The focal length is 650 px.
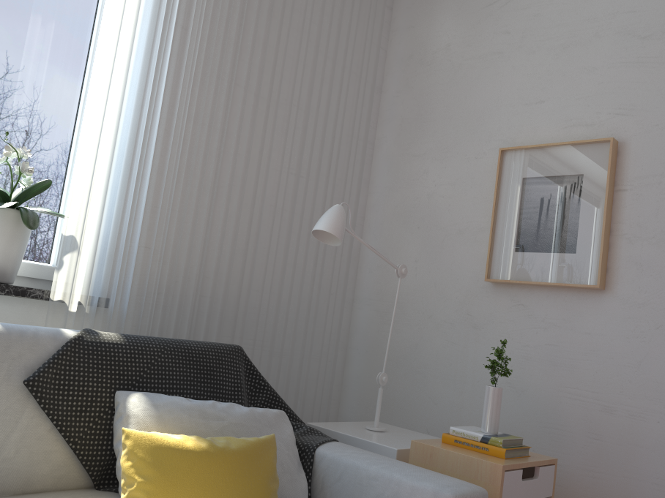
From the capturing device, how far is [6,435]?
146cm

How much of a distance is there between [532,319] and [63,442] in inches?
63.7

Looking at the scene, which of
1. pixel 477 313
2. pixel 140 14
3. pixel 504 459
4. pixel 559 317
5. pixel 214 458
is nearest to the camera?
pixel 214 458

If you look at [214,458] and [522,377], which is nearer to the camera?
[214,458]

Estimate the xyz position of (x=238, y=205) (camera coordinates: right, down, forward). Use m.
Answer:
(-0.34, -0.16, 2.36)

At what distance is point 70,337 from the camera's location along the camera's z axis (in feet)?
5.46

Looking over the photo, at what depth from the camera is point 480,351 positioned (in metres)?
2.49

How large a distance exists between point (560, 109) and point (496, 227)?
1.63 ft

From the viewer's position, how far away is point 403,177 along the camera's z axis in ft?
9.51

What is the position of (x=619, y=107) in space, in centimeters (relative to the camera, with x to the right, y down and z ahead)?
(101, -50, 230)

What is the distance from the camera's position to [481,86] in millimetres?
2709

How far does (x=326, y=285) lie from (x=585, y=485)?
1.21m

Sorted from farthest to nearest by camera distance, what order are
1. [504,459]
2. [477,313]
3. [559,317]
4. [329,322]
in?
1. [329,322]
2. [477,313]
3. [559,317]
4. [504,459]

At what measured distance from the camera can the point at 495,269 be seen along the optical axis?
8.08 feet

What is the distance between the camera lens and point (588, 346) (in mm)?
2225

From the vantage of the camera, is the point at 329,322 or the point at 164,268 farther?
the point at 329,322

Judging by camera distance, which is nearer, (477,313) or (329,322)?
(477,313)

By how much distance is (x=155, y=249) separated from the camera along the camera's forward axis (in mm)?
2131

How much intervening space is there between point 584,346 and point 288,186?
1.23 m

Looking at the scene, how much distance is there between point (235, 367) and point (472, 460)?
76cm

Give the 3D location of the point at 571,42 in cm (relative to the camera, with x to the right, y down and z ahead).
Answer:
(90, -78, 247)

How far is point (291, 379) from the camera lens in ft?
8.55

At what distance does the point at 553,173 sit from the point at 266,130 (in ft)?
3.51
